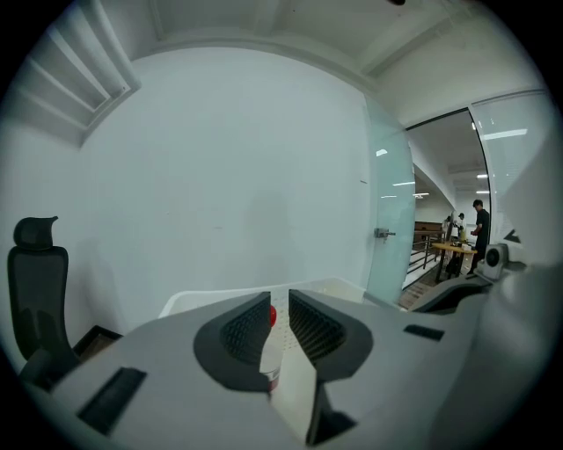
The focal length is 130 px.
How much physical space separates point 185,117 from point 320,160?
2.982 ft

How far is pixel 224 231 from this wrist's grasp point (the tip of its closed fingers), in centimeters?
66.6

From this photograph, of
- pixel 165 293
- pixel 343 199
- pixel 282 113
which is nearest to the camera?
pixel 165 293

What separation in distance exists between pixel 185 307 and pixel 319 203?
2.817 feet

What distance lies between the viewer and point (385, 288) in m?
1.129

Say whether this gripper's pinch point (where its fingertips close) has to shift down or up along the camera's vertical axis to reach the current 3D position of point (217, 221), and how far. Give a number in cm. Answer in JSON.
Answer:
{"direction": "up", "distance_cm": 7.0}

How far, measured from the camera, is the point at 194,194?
62.9cm

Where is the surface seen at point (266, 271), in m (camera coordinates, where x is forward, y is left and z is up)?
(0.785, 0.091, -0.284)

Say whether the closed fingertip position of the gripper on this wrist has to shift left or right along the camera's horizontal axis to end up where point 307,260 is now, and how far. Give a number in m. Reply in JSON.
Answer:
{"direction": "right", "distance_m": 0.172}

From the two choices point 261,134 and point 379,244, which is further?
point 379,244

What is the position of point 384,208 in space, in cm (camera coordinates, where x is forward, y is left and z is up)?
(108.4, -99.9, 15.6)

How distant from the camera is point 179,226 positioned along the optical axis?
61.5 centimetres

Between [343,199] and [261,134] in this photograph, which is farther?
[343,199]

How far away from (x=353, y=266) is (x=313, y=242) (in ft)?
1.614

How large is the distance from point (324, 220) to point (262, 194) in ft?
1.475

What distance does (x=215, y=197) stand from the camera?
664 mm

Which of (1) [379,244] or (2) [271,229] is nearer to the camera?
(2) [271,229]

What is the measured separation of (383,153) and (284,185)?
114.7cm

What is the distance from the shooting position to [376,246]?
0.949 m

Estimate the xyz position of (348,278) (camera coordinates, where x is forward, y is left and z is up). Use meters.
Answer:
(1.027, -0.584, -0.459)

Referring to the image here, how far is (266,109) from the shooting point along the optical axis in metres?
0.697

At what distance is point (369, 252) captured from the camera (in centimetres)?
105.5

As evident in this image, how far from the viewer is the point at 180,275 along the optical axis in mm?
632

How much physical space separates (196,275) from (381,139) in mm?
1957

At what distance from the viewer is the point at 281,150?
2.471ft

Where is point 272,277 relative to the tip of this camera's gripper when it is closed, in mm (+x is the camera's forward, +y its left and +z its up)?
(692, 62, -277)

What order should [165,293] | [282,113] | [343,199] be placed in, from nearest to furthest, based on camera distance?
[165,293] < [282,113] < [343,199]
